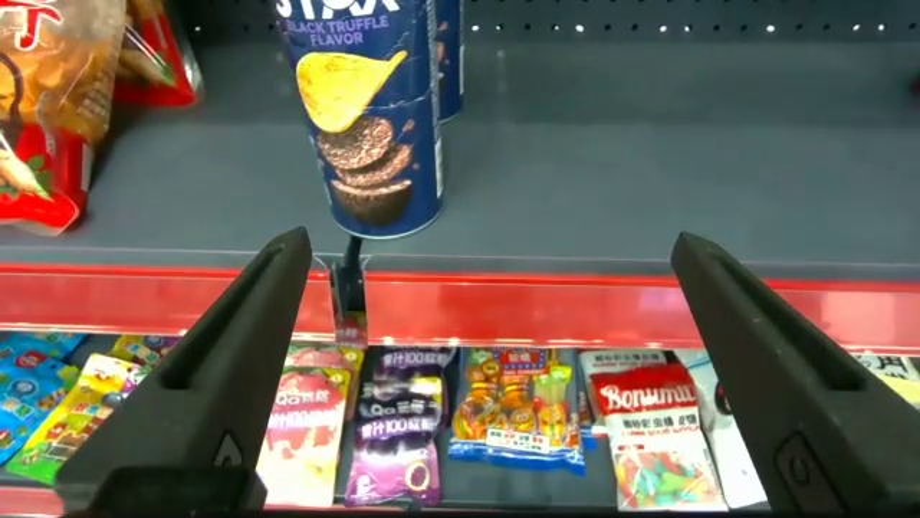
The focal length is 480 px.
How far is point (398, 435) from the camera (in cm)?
60.6
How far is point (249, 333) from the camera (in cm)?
9.0
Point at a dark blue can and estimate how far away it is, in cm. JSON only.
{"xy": [371, 117], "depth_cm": 21.0}
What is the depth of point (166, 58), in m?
0.378
